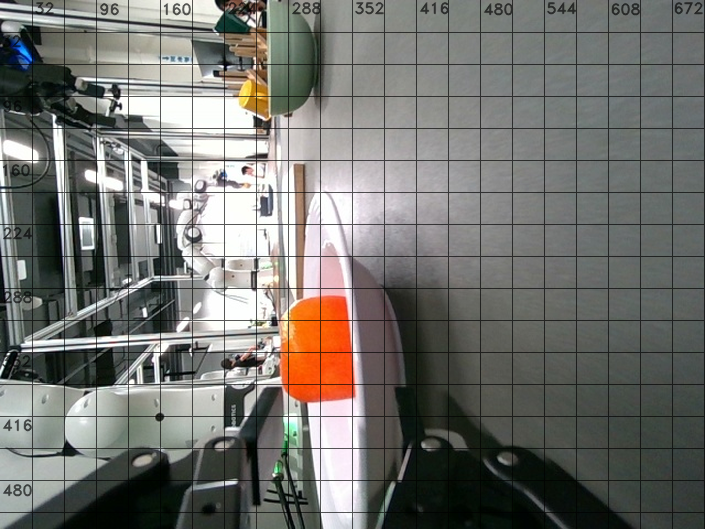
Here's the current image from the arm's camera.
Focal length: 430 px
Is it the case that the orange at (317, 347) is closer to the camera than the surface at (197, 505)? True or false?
False.

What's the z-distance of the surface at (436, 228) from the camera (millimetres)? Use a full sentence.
The camera sees the surface at (436, 228) at a depth of 172 millimeters.

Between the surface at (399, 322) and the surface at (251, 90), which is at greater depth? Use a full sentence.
Of the surface at (399, 322) and the surface at (251, 90), the camera is farther from the surface at (251, 90).

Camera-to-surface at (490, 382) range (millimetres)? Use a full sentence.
In this image, the depth of the surface at (490, 382) is roughly 135 millimeters.

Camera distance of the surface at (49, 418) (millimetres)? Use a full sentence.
The distance from the camera to the surface at (49, 418) comes out to 682 millimeters.

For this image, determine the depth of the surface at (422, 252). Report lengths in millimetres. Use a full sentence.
From the viewpoint of this photo, the surface at (422, 252) is 190 millimeters away.

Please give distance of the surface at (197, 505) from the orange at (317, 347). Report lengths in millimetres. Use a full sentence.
The estimated distance from the orange at (317, 347) to the surface at (197, 505) is 130 millimeters.

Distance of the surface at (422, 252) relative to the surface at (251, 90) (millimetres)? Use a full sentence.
The surface at (251, 90) and the surface at (422, 252) are 899 millimeters apart.

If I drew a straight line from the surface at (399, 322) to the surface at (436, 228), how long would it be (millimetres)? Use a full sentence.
The surface at (399, 322) and the surface at (436, 228) are 69 millimeters apart.

